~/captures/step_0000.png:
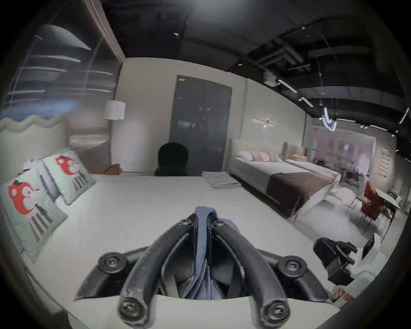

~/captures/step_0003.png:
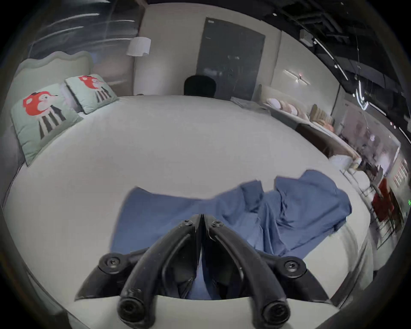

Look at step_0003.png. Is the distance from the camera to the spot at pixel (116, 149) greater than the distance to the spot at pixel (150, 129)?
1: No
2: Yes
1
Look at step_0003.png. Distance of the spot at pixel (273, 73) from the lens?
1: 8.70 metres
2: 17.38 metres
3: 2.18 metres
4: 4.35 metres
3
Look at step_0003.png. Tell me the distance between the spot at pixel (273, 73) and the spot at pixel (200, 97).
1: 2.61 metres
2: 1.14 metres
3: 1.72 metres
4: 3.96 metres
1
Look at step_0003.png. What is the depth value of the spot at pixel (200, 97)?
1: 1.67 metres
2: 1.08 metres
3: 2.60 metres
2
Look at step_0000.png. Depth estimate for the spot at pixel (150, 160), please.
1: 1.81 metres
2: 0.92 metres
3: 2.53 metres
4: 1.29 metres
3
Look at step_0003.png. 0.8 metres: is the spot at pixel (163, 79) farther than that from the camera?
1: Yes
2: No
1
